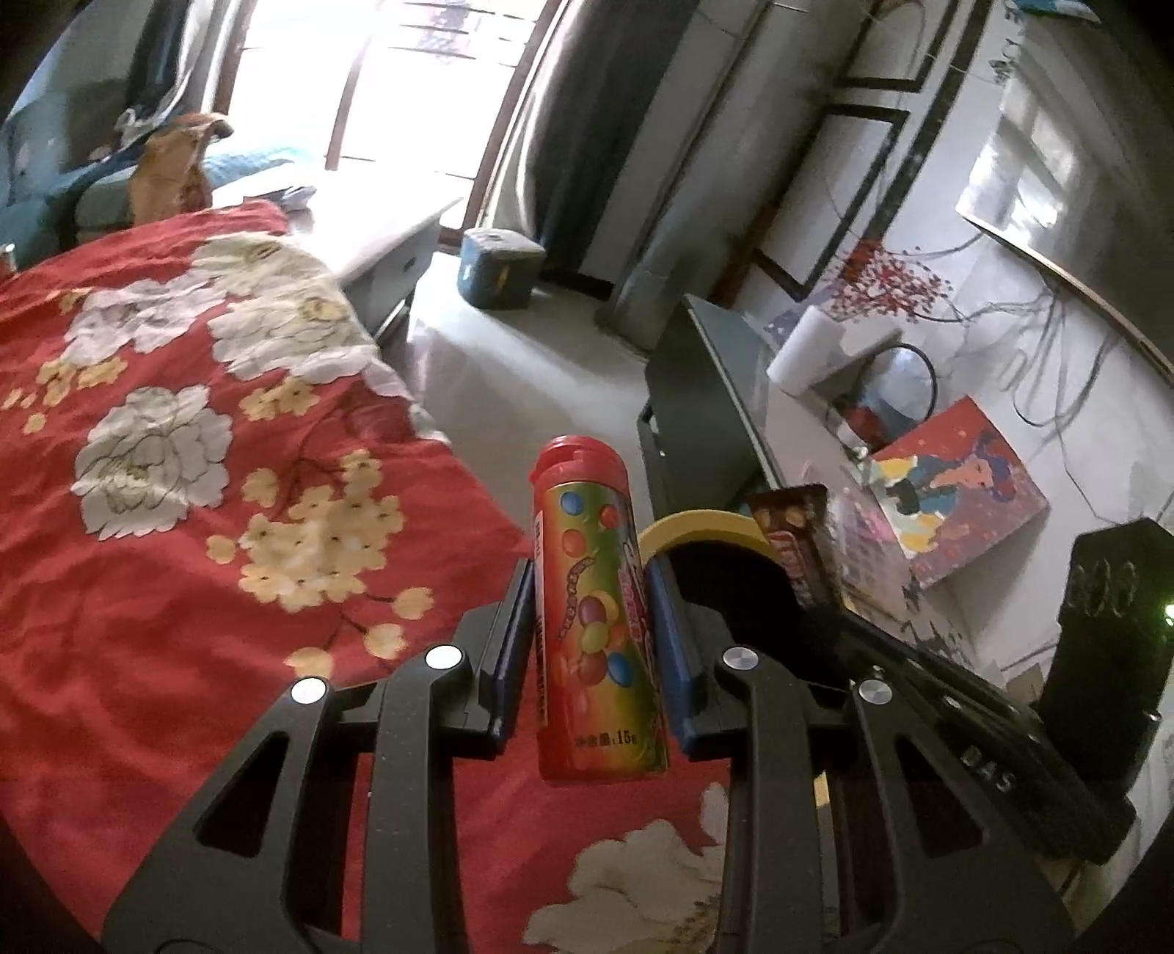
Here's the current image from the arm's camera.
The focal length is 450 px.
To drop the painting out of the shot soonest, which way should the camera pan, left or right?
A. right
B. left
B
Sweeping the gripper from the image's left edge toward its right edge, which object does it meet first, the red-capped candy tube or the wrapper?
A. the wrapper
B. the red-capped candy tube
B
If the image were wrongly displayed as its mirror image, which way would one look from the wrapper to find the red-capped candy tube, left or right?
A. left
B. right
B
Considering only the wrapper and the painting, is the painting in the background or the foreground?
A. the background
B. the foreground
A
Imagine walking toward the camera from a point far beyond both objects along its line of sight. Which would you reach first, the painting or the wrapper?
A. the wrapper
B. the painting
B
